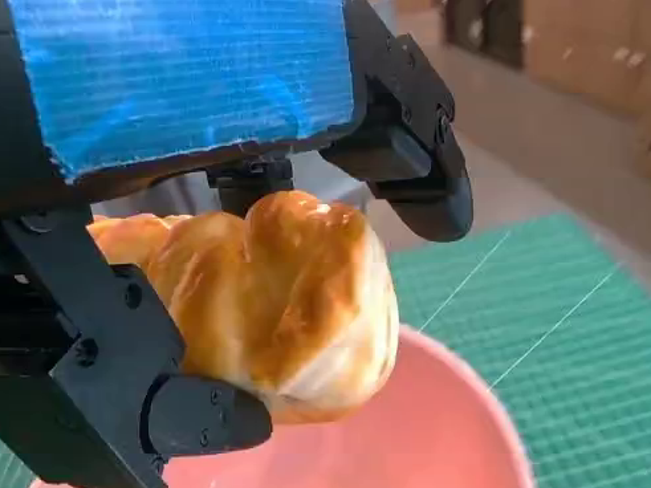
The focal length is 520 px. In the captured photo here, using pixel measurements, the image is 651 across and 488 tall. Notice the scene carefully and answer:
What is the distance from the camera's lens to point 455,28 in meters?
3.135

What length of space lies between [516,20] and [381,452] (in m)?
2.740

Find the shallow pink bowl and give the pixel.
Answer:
(455, 486)

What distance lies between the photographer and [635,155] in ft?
5.547

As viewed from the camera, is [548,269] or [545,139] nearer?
[548,269]

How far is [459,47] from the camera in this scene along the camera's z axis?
318.4cm

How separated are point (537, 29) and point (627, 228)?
1.258m

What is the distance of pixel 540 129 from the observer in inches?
83.58

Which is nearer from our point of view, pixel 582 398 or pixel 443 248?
pixel 582 398

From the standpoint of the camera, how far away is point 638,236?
147.5 cm

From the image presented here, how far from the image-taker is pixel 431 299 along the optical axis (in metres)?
0.407

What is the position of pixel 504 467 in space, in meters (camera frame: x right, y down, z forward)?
(0.069, 0.085, 0.198)

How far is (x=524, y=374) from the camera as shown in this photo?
33.2 cm

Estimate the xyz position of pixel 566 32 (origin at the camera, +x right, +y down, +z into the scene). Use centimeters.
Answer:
(103.5, -90.7, 214.1)

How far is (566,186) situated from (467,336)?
1.587 m

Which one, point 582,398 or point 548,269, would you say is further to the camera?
point 548,269

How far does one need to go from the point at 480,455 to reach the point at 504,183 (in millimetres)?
1752

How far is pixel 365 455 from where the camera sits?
0.277 meters
